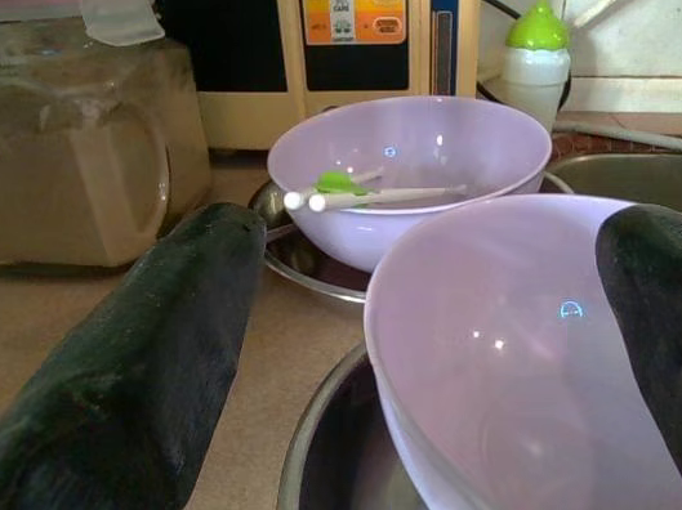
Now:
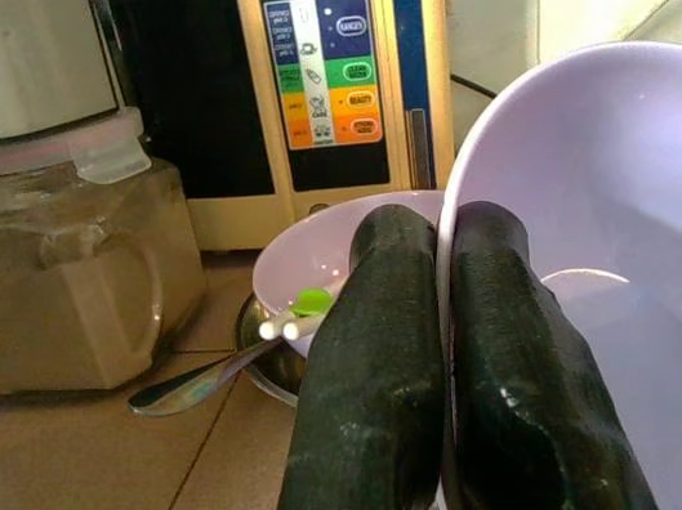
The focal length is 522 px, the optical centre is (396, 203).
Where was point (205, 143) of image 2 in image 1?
[217, 30]
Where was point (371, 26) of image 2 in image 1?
out of view
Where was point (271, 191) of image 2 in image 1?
[283, 88]
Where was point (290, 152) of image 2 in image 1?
[307, 47]
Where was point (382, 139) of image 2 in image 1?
[404, 41]
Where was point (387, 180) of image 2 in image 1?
[405, 86]
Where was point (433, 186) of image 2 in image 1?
[453, 95]
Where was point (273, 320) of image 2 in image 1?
[298, 192]
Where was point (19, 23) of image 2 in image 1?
out of view
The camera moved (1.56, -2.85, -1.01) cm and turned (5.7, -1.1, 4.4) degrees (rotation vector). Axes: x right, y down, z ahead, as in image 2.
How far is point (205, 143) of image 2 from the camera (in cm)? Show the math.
In image 1: (217, 30)
Lens distortion: small
Without the rotation = (217, 30) rotated by (-5.7, 1.1, -4.4) degrees = (222, 100)
Disparity in y = 100 - 143 = -43 px
Pixels from centre = 100 - 203 = -103 px
Depth = (focal length × move down - pixels from centre × move ahead) / disparity = (522 × (-2.85) - (-103) × (-1.01)) / (-43) = (-1487.7 - 104.03) / (-43) = -1591.73 / (-43) = 37.0 cm
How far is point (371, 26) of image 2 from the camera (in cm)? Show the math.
In image 1: out of view, so can't triangulate
Depth ≈ 33.6 cm
